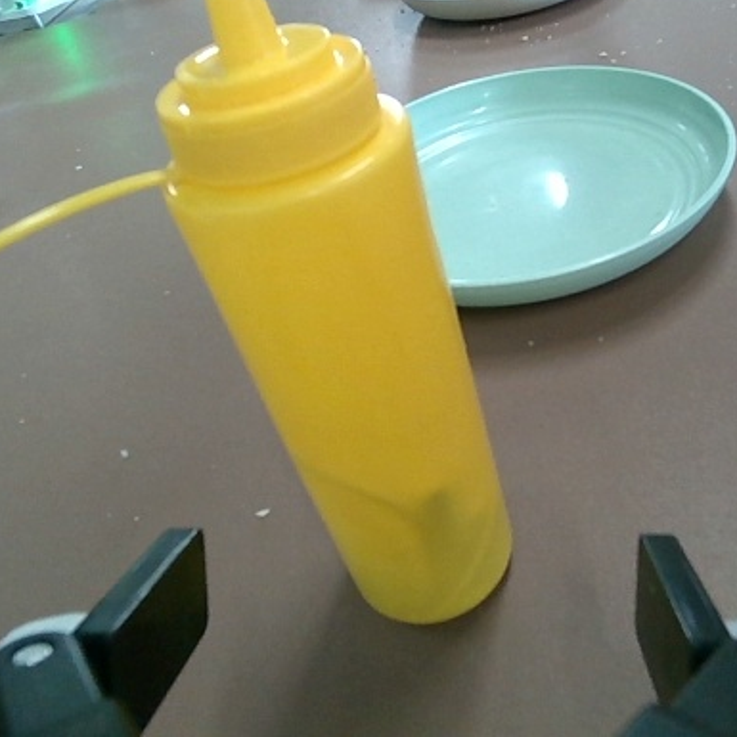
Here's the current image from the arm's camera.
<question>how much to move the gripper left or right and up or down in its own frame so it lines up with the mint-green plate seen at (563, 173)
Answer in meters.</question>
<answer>Move 0.055 m right and 0.089 m up.</answer>
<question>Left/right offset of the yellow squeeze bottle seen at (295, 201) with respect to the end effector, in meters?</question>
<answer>Best guess: 0.019 m left.</answer>
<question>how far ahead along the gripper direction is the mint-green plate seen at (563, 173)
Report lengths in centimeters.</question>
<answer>Around 21.5 cm forward.</answer>
